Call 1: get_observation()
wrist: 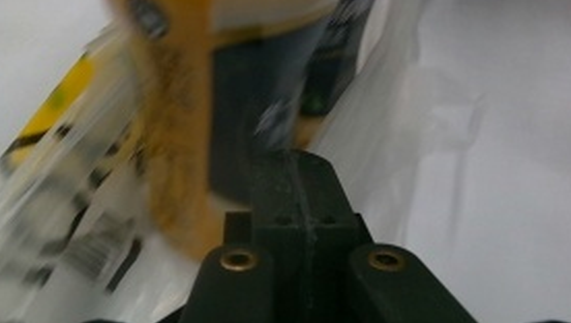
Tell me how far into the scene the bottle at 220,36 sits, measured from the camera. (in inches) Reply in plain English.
The depth is 3.7 inches.
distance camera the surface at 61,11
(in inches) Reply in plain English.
It's roughly 10.5 inches from the lens.
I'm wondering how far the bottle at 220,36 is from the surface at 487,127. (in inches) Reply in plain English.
7.9 inches or so.
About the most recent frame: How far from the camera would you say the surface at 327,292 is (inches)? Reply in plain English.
Roughly 3.2 inches from the viewpoint.
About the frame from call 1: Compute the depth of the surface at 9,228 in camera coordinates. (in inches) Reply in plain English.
Somewhere near 6.8 inches.
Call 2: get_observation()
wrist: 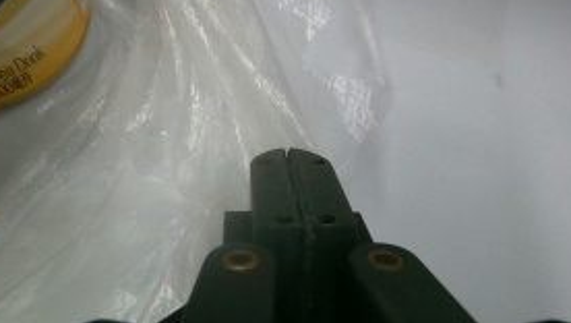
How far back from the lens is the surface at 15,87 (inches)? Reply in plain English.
4.5 inches or so.
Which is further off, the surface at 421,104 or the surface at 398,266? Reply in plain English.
The more distant is the surface at 421,104.
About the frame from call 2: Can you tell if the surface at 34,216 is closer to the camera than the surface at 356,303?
no
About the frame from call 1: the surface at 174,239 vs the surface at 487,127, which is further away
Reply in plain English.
The surface at 487,127 sits farther back.
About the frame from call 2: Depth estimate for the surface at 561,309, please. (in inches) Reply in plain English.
The surface at 561,309 sits about 4.5 inches away.
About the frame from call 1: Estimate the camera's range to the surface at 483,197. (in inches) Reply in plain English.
8.8 inches, roughly.
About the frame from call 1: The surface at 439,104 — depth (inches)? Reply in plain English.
About 10.2 inches from the camera.
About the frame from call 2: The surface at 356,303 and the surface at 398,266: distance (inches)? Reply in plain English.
About 0.3 inches, straight-line.
